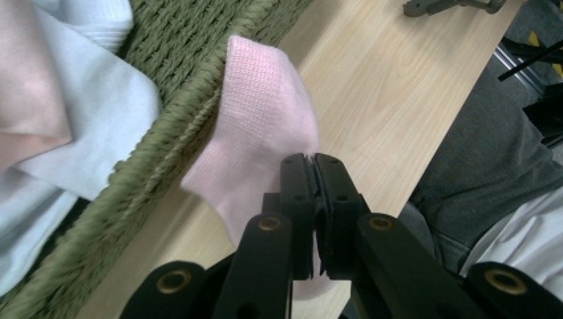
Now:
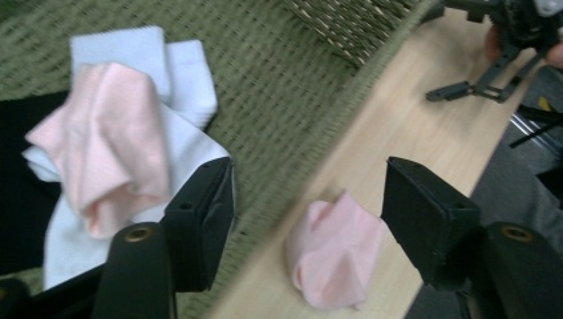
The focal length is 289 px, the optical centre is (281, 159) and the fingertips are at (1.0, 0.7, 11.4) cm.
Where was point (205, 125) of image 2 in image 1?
[116, 46]
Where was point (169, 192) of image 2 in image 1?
[68, 131]
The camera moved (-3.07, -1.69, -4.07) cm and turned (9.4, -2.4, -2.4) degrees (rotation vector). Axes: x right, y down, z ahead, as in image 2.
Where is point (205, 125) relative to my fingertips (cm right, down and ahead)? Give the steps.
Same point in image 1: (116, 46)
Lens distortion: small
Without the rotation = (116, 46) rotated by (-9.4, 2.4, 2.4) degrees = (143, 94)
Parallax in x = 143 - 205 = -62 px
Pixels from centre = 143 - 281 = -138 px
Depth = (focal length * move right - pixels from centre * move ahead) / parallax = (289 * (-3.07) - (-138) * (-4.07)) / (-62) = (-887.23 - 561.66) / (-62) = -1448.89 / (-62) = 23.4 cm
Right of the camera = (x - centre x) * depth / focal length = (205 - 281) * 23.4 / 289 = -6.2 cm
Down from the camera = (y - centre y) * depth / focal length = (125 - 159) * 23.4 / 289 = -2.8 cm
From the fingertips = (right, down, depth) - fingertips = (-6.2, -2.8, 23.4) - (1.0, 0.7, 11.4) = (-7.2, -3.5, 12.0) cm
Between the fingers? no
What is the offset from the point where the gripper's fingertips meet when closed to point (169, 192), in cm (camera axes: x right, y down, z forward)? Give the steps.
Same point in image 1: (68, 131)
Lens distortion: small
Without the rotation = (68, 131) rotated by (-9.4, 2.4, 2.4) degrees = (87, 170)
Parallax in x = 87 - 169 = -82 px
Pixels from centre = 87 - 281 = -194 px
Depth = (focal length * move right - pixels from centre * move ahead) / parallax = (289 * (-3.07) - (-194) * (-4.07)) / (-82) = (-887.23 - 789.58) / (-82) = -1676.81 / (-82) = 20.4 cm
Right of the camera = (x - centre x) * depth / focal length = (169 - 281) * 20.4 / 289 = -7.9 cm
Down from the camera = (y - centre y) * depth / focal length = (192 - 159) * 20.4 / 289 = 2.3 cm
From the fingertips = (right, down, depth) - fingertips = (-7.9, 2.3, 20.4) - (1.0, 0.7, 11.4) = (-8.9, 1.6, 9.0) cm
Between the fingers? no
